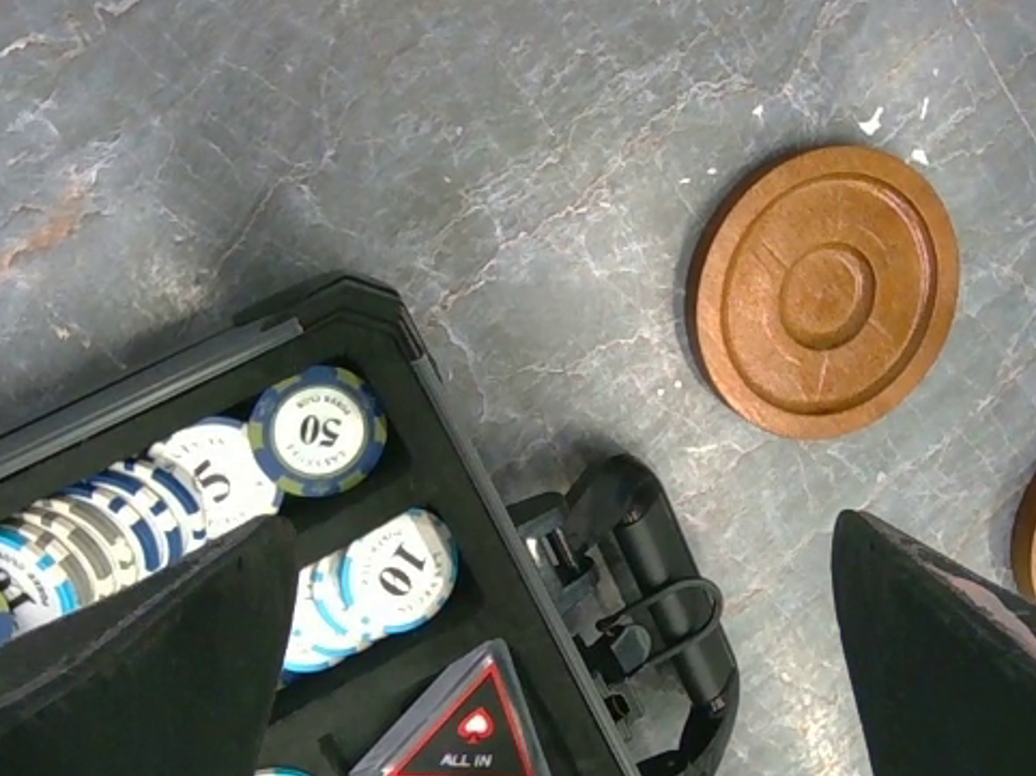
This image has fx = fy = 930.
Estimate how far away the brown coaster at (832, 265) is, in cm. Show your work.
Real size: about 10.7 cm
Edges: (825, 149), (825, 437)
Apparent size = 437 - 149 = 288 px
Depth = focal length * real size / apparent size = 930 * 10.7 / 288 = 34.6 cm
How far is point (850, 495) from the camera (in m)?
0.385
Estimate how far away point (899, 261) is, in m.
0.349
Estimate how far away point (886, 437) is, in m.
0.381
